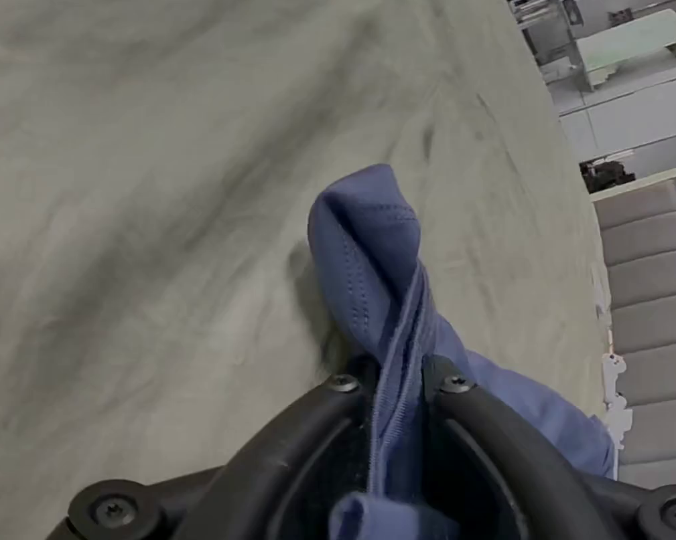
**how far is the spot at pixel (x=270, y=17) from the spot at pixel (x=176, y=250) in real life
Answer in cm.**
9cm.

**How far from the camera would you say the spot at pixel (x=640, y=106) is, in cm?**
237cm.

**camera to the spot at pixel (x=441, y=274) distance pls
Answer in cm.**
19cm.

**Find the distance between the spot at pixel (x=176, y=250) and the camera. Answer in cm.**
9cm.

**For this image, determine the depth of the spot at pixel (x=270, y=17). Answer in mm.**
119mm.

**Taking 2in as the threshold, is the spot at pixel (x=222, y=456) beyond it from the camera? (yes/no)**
Yes.

